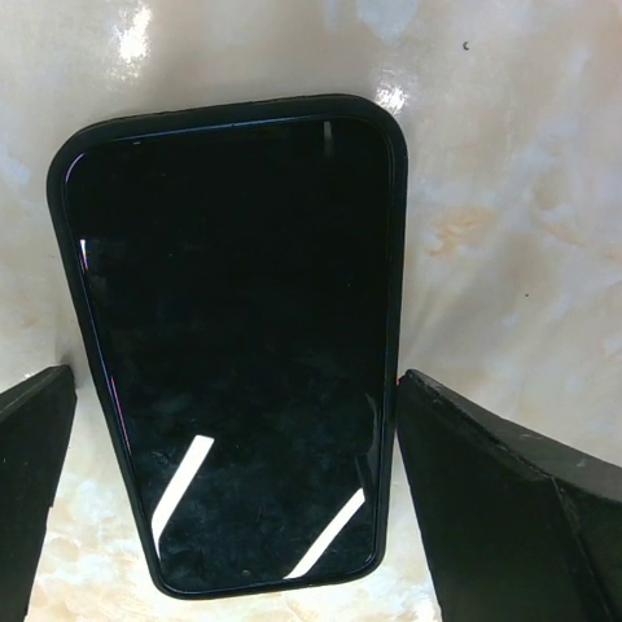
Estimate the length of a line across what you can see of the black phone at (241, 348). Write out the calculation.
Actual size ≈ 7.9 cm
Opposite edges: (89, 367), (398, 330)
Size in pixels = √((398 - 89)² + (367 - 330)²) = 311 px
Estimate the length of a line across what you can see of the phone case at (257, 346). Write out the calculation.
Actual size ≈ 8.0 cm
Opposite edges: (89, 367), (399, 329)
Size in pixels = √((399 - 89)² + (367 - 329)²) = 312 px
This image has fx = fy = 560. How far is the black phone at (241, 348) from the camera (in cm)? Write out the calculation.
Depth = focal length × actual size / size in pixels = 560 × 7.9 / 311 = 14.2 cm
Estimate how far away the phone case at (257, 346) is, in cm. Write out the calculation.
Depth = focal length × actual size / size in pixels = 560 × 8.0 / 312 = 14.4 cm
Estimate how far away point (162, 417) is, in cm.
15.0
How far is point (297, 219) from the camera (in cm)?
12.7
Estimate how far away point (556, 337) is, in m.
0.154
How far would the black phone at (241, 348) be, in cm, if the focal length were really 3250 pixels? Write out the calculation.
Depth = focal length × actual size / size in pixels = 3250 × 7.9 / 311 = 82.6 cm
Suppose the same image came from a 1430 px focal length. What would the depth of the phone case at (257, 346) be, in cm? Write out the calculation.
Depth = focal length × actual size / size in pixels = 1430 × 8.0 / 312 = 36.7 cm
